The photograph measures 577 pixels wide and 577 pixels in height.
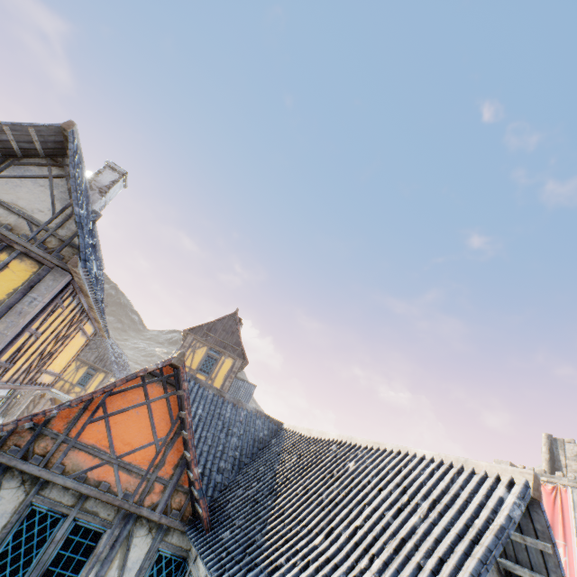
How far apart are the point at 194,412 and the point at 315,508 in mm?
4694

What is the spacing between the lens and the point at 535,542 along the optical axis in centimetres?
394

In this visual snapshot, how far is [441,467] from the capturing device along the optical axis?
4.93 metres

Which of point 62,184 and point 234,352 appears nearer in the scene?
point 62,184

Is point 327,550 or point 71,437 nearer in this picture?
point 327,550

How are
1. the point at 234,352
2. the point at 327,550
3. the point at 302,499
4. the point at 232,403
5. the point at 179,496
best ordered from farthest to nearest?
the point at 234,352 > the point at 232,403 > the point at 179,496 > the point at 302,499 > the point at 327,550

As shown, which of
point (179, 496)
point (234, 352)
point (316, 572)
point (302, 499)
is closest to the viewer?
point (316, 572)

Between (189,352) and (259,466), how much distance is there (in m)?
12.8

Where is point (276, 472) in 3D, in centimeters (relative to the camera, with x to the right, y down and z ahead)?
(-30, 455, 712)

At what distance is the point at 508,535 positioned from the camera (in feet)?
11.3

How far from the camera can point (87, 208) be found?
9.24m

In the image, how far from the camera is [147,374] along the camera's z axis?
674 cm

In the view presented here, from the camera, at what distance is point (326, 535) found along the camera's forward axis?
4.49 metres

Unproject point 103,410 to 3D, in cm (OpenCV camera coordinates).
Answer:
(-394, 260, 614)

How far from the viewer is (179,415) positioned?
669 centimetres

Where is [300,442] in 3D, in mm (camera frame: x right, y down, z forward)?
(354, 4471, 8391)

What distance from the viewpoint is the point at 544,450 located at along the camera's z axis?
107ft

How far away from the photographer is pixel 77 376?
81.9 ft

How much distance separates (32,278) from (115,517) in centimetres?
572

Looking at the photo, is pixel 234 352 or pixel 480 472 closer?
pixel 480 472

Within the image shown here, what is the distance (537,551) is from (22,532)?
8654mm

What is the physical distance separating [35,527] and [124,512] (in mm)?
1515

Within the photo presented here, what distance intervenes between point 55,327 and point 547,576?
11739 millimetres
